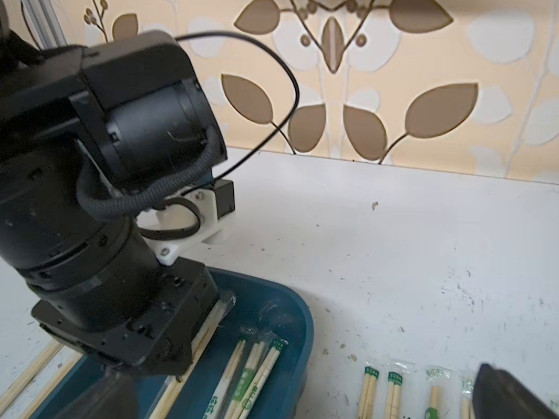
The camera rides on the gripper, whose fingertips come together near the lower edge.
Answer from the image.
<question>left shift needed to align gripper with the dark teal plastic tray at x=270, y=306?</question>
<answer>yes</answer>
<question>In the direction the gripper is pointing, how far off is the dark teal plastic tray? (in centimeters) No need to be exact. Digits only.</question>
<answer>18</answer>
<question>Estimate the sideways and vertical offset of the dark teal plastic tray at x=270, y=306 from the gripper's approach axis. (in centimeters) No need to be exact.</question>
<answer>left 3; down 14</answer>
